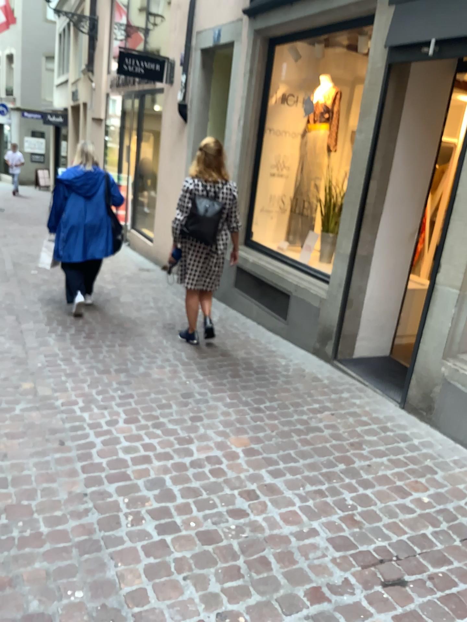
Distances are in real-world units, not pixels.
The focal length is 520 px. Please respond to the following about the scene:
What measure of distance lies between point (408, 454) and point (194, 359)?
1.73 meters

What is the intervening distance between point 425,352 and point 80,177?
3.27 meters

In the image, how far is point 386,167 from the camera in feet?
12.0

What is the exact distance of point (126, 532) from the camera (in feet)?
6.72

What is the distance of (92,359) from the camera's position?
3.81m

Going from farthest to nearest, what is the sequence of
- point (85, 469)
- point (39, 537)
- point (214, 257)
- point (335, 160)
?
1. point (335, 160)
2. point (214, 257)
3. point (85, 469)
4. point (39, 537)

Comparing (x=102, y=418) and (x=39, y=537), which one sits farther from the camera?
(x=102, y=418)

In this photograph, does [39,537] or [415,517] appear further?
[415,517]

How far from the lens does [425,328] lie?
10.4ft

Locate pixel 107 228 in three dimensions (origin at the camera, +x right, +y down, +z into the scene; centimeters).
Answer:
(-116, -70, 486)

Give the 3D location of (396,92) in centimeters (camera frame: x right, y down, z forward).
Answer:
(110, -142, 351)

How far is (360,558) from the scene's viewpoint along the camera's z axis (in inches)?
79.1

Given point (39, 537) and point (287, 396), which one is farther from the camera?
point (287, 396)

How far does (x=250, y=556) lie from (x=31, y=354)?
2.45 m

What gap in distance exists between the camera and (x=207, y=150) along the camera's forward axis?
156 inches

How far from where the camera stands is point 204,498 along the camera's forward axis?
7.53ft

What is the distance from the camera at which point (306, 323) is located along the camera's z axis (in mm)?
4332

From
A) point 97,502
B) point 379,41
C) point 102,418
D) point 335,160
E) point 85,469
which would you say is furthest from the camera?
point 335,160

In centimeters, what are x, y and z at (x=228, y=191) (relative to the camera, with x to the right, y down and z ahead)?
(-3, -85, 398)

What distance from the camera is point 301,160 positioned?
4984mm

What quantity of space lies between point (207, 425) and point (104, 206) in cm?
264

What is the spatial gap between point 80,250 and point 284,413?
8.58 ft

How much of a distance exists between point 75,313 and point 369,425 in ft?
9.72
